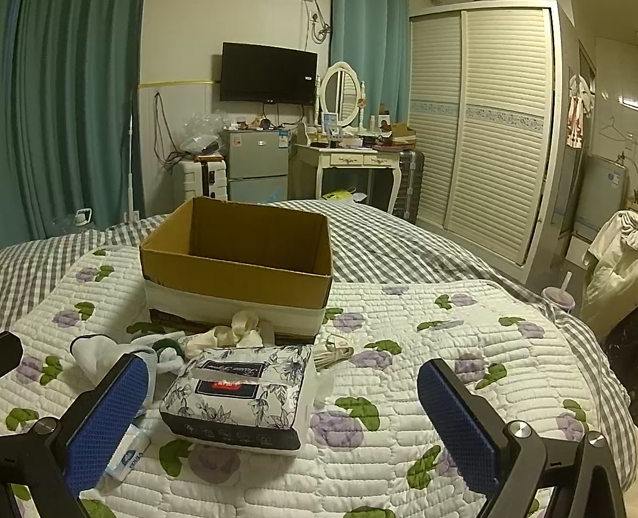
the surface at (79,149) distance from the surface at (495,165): 2.9 m
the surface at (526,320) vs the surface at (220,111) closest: the surface at (526,320)
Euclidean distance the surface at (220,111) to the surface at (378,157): 1.2 m
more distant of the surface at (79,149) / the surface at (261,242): the surface at (79,149)
